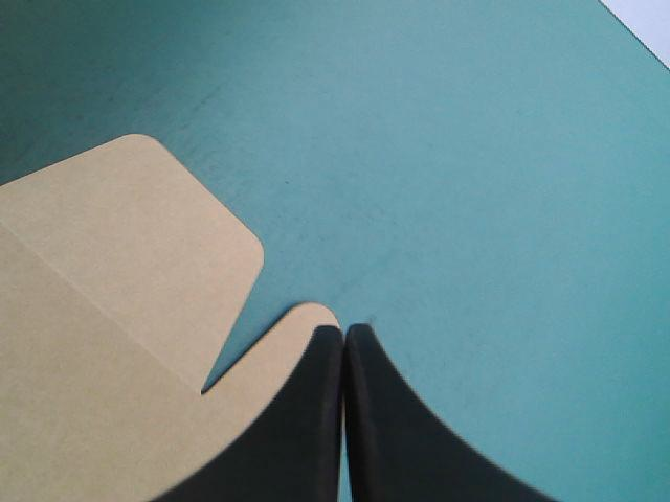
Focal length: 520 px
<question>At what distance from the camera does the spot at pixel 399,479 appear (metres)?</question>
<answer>Maybe 0.063 metres.</answer>
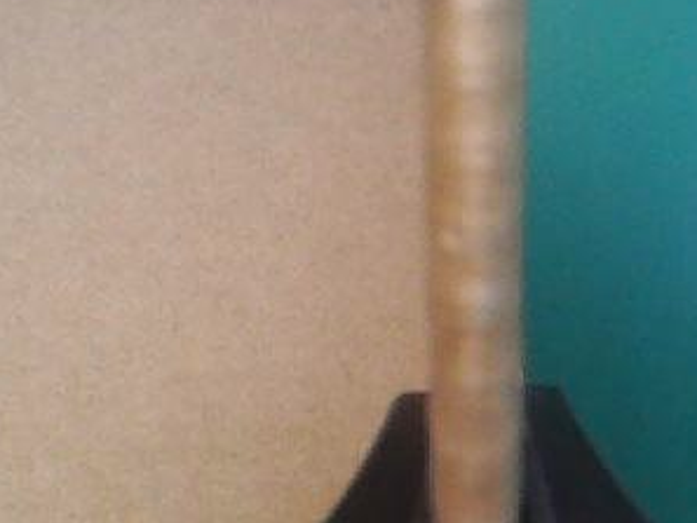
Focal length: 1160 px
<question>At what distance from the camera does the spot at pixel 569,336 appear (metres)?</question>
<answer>Maybe 0.322 metres.</answer>
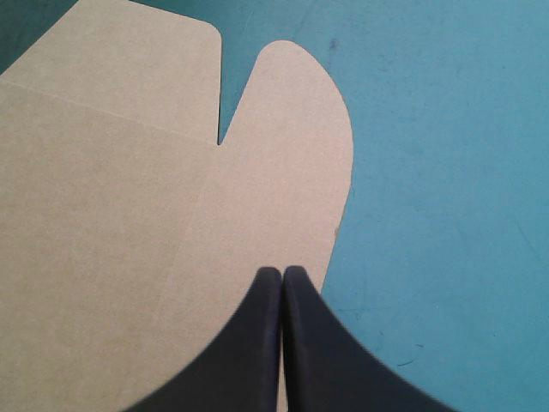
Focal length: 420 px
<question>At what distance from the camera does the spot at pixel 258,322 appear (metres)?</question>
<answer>Maybe 0.088 metres.</answer>
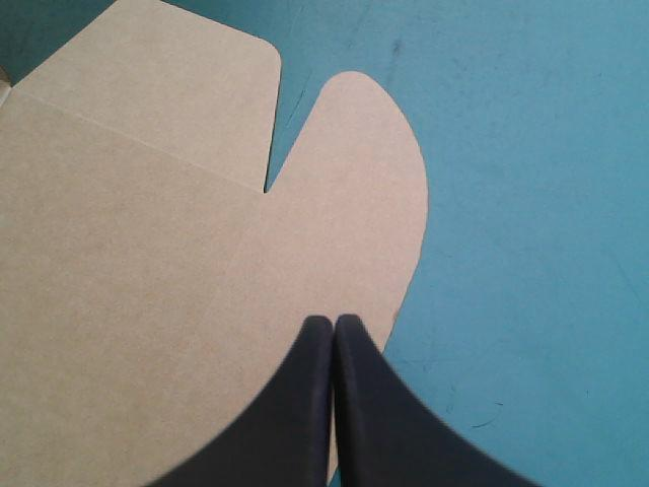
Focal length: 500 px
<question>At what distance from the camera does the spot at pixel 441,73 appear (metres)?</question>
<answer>Maybe 0.329 metres.</answer>
